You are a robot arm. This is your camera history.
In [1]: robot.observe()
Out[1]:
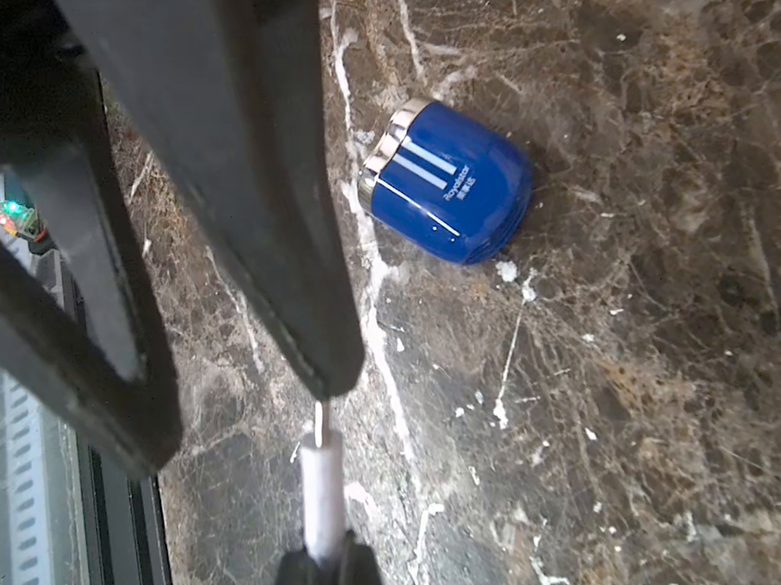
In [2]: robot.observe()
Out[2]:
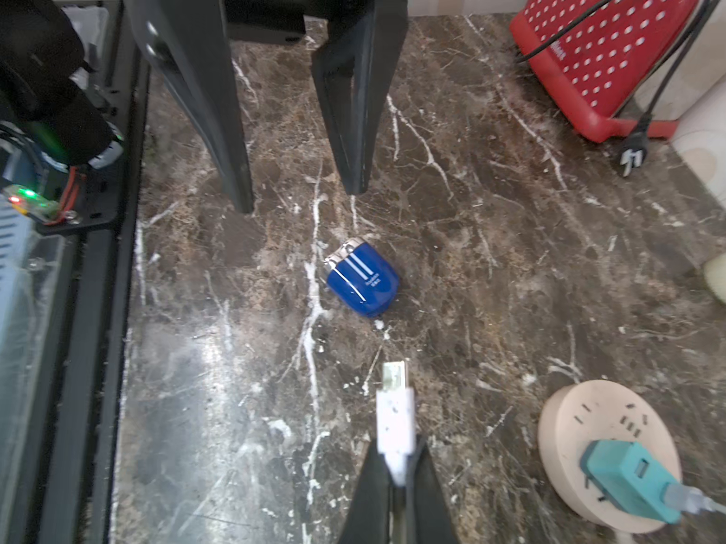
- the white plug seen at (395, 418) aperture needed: 1 cm.
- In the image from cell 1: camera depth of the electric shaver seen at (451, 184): 23 cm.
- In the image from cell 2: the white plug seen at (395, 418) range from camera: 8 cm.
